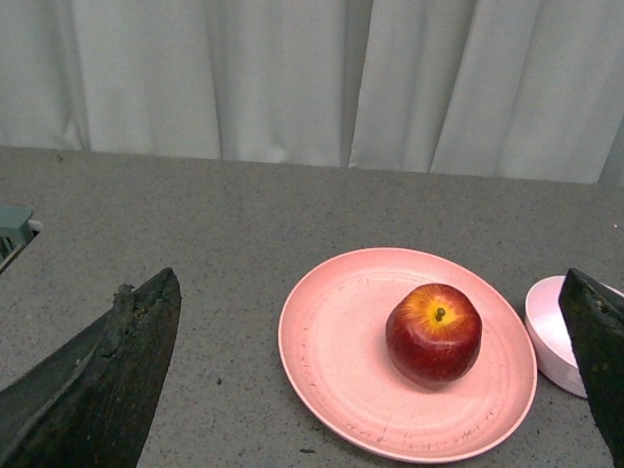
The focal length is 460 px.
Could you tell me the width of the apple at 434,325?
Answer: 8.1 centimeters or so.
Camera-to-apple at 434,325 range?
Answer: It's about 36.2 centimeters away.
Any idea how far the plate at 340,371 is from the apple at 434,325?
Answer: Around 9.7 centimeters, point to point.
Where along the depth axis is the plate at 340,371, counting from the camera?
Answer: Close to 40.1 centimeters.
